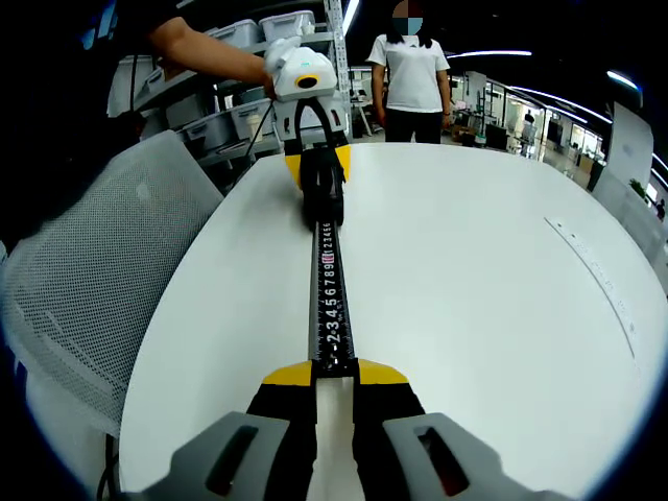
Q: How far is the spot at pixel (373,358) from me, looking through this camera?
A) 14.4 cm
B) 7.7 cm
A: A) 14.4 cm
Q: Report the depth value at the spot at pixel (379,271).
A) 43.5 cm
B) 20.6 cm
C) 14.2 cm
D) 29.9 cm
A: B) 20.6 cm
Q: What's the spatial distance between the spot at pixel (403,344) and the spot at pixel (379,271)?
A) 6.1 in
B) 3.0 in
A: B) 3.0 in
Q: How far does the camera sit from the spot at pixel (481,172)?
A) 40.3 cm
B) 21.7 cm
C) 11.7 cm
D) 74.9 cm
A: A) 40.3 cm
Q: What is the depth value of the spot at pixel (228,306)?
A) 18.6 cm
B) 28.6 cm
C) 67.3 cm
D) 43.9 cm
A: A) 18.6 cm
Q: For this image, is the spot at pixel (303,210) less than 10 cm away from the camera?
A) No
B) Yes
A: A) No
